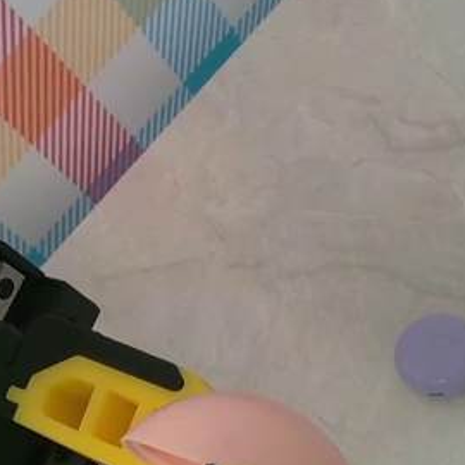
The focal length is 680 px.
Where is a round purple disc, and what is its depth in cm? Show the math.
Position in the image: (440, 350)
Edge pixels: (440, 314), (440, 396)
Size in pixels = 396 - 314 = 82 px
Actual size: about 4.9 cm
Depth = focal length * actual size / size in pixels = 680 * 4.9 / 82 = 40.6 cm
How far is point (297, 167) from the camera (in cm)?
57.2
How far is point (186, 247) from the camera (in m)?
0.602
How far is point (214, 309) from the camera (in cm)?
53.9
